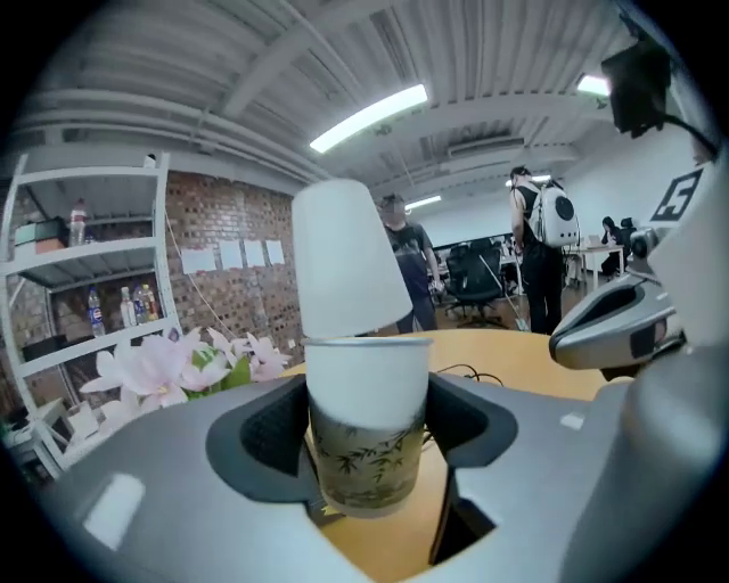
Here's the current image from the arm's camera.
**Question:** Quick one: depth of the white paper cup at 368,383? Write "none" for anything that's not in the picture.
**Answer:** around 2.8 inches

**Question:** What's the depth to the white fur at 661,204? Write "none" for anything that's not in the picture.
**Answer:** none

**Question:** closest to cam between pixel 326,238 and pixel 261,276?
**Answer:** pixel 326,238

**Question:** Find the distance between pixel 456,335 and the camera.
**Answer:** around 21.5 inches

